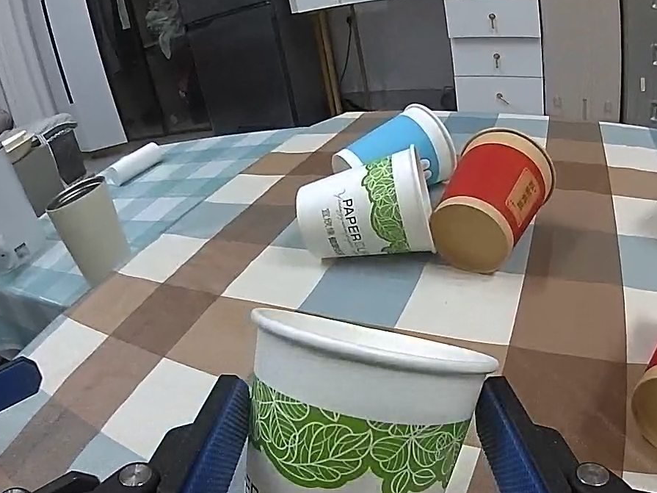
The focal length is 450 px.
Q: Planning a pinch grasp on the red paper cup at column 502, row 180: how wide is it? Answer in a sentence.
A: The span of the red paper cup at column 502, row 180 from edge to edge is 5.8 cm.
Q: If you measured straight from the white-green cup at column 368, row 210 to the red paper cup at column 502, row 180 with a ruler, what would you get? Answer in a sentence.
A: The vector from the white-green cup at column 368, row 210 to the red paper cup at column 502, row 180 has a length of 8.6 cm.
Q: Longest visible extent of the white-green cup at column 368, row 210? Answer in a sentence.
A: Lengthwise, the white-green cup at column 368, row 210 comes in at around 8.9 cm.
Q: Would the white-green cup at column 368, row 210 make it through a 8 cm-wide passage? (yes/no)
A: yes
